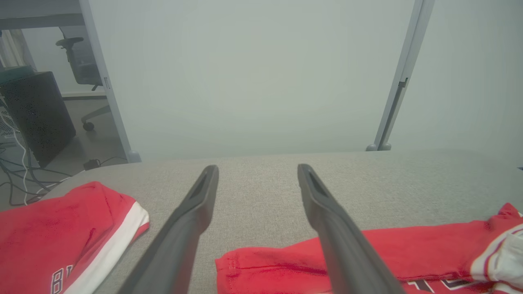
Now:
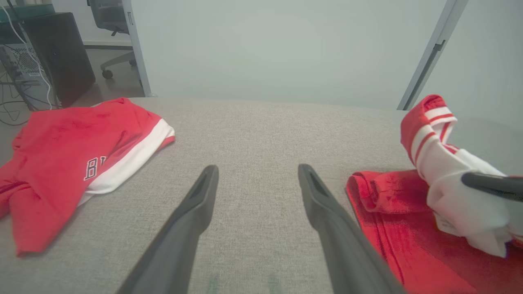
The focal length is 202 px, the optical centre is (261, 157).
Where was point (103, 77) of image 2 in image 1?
[84, 130]
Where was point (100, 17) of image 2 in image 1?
[80, 74]
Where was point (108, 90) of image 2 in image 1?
[89, 142]
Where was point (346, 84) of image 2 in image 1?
[323, 125]
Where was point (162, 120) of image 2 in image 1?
[135, 203]
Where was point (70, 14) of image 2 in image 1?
[50, 73]
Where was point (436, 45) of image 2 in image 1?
[400, 82]
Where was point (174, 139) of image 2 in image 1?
[148, 225]
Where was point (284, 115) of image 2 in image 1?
[264, 176]
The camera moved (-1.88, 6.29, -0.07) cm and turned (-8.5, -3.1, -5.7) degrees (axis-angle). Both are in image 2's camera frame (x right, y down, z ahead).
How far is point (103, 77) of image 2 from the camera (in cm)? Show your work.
In image 1: (84, 130)
Lens distortion: too large to triangulate
Depth ~ 165.8 cm
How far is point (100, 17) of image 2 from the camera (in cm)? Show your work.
In image 1: (80, 74)
Lens distortion: too large to triangulate
Depth ~ 132.4 cm
